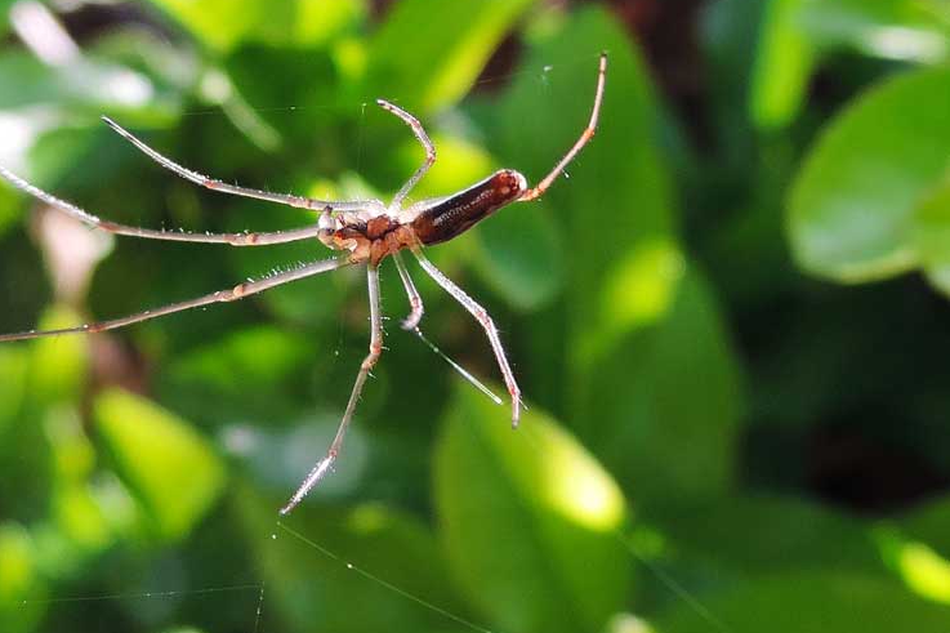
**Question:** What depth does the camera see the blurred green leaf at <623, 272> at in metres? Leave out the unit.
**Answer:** 0.128

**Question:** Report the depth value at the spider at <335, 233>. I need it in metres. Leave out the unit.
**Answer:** 0.115

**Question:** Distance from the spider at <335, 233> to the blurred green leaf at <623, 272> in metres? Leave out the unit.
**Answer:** 0.024

